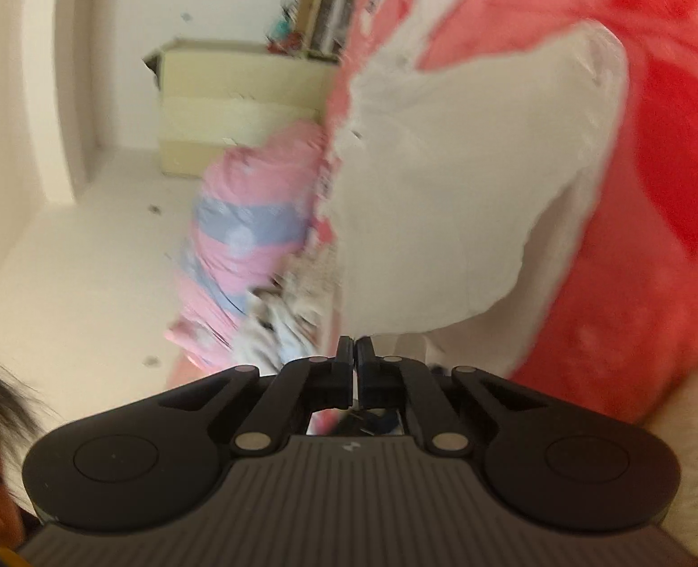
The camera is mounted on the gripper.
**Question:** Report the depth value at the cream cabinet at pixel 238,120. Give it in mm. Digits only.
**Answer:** 2082

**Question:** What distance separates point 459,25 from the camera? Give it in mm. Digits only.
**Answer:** 198

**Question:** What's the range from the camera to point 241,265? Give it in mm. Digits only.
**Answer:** 1098

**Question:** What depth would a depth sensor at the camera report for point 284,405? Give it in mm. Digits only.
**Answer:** 71

